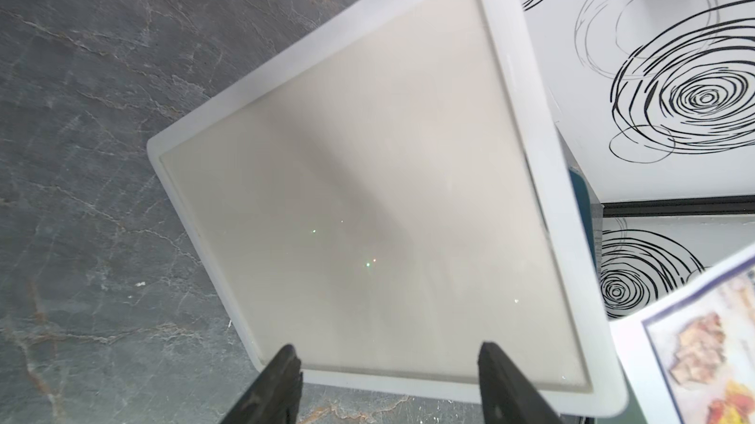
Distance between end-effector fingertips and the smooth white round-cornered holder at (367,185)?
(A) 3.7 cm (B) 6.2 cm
B
